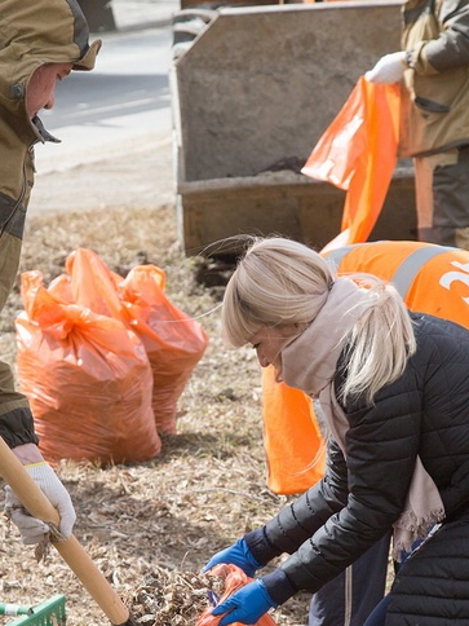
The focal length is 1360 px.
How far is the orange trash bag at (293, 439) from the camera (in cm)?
363.1
